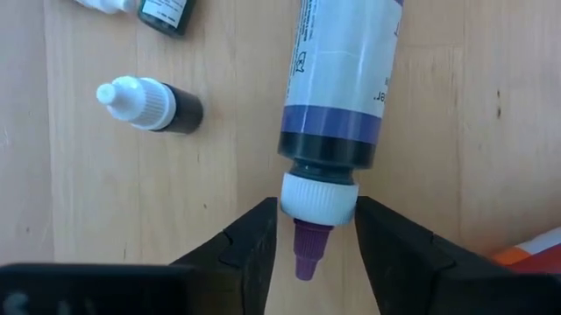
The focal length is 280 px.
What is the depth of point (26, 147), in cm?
13.5
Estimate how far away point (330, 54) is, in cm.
8.4
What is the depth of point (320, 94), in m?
0.085
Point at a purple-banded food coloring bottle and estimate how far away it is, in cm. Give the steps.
Location: (347, 31)
Opposite edges: (282, 127), (376, 144)
Span in the image = √((376 − 282)² + (144 − 127)²) = 96 px
Physical span ≈ 3.1 cm
Distance from the camera = focal length × physical span / span in the image = 280 × 3.1 / 96 = 9.0 cm
